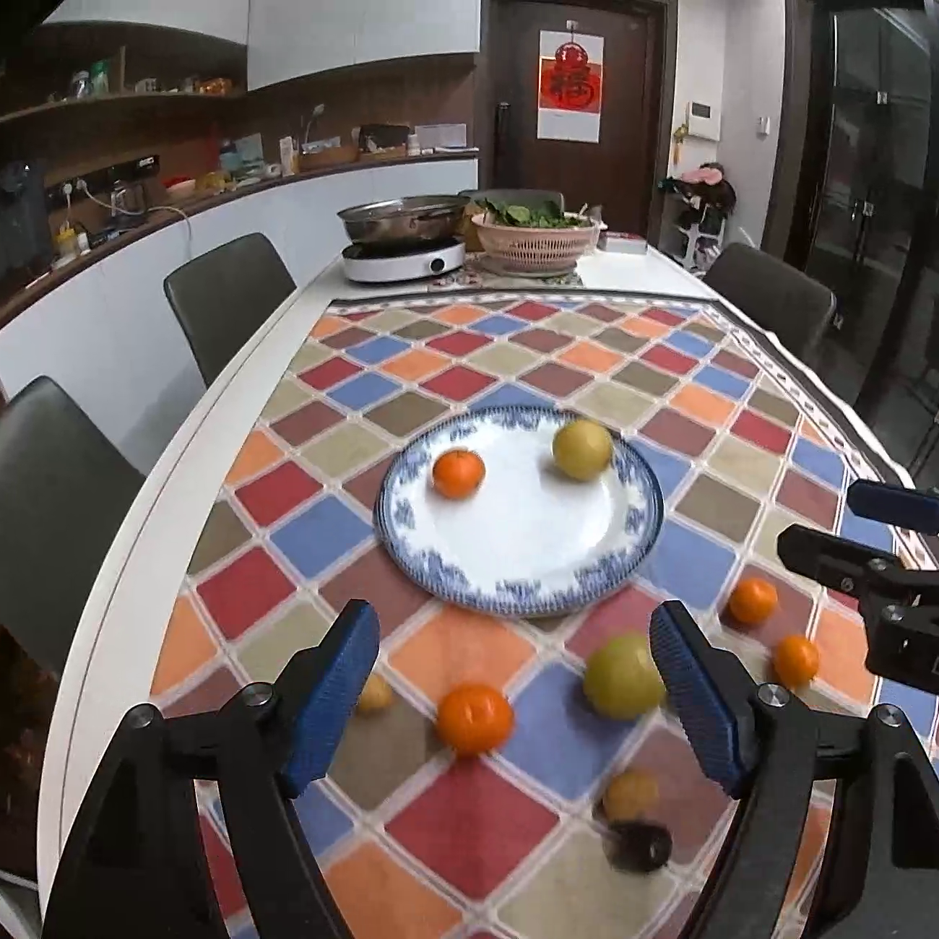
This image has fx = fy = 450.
[request] Would making a life-size cutout of the orange at (x=477, y=719) as large as the blue-and-white plate at (x=541, y=542) really is require scaling it up?
A. no B. yes
[reply] B
[request] If someone denied that the orange at (x=477, y=719) is farther from the camera than the yellowish fruit at (x=581, y=448), would they be right or wrong?
A. right B. wrong
[reply] A
[request] If told to leave out the narrower object, which of the orange at (x=477, y=719) or the blue-and-white plate at (x=541, y=542) would you keep?
A. the orange B. the blue-and-white plate
[reply] B
[request] Considering only the yellowish fruit at (x=581, y=448) and the orange at (x=477, y=719), is the orange at (x=477, y=719) in the foreground or the background?
A. the background B. the foreground
[reply] B
